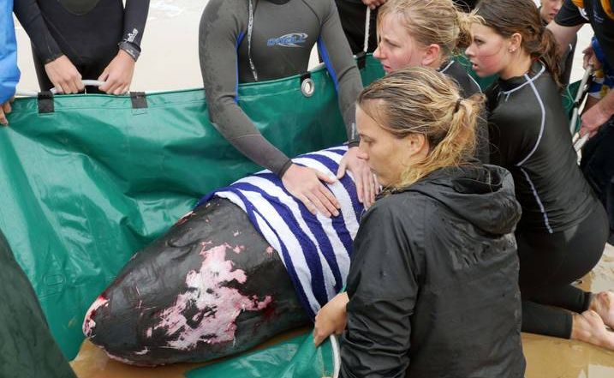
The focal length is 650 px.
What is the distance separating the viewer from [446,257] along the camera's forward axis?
1.57m

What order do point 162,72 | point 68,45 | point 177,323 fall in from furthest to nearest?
1. point 162,72
2. point 68,45
3. point 177,323

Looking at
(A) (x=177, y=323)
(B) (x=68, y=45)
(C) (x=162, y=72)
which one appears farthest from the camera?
(C) (x=162, y=72)

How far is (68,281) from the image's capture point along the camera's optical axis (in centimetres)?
266

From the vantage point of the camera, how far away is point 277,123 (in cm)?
309

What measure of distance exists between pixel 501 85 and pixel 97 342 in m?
1.88

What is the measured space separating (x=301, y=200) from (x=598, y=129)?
1.66 meters

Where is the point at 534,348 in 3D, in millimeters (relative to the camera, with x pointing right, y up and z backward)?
(996, -697, -2836)

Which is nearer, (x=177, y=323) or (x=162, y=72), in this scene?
(x=177, y=323)

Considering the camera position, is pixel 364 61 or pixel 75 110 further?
pixel 364 61

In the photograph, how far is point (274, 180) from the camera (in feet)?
8.87

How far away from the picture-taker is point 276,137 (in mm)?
3109

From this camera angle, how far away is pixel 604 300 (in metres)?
2.96

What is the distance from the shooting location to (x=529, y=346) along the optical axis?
2.84m

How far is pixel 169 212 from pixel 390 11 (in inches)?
51.9

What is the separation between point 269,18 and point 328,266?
111cm

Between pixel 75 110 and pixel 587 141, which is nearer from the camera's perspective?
pixel 75 110

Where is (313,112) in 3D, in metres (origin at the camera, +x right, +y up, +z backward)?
(0.03, 0.38, -3.22)

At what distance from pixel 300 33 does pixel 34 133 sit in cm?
122

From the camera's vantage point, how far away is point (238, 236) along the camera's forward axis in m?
2.53

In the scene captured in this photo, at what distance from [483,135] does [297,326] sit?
43.3 inches

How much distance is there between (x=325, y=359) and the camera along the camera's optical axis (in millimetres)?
2057

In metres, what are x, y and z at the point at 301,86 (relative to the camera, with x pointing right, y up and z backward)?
(-0.02, 0.49, -3.12)
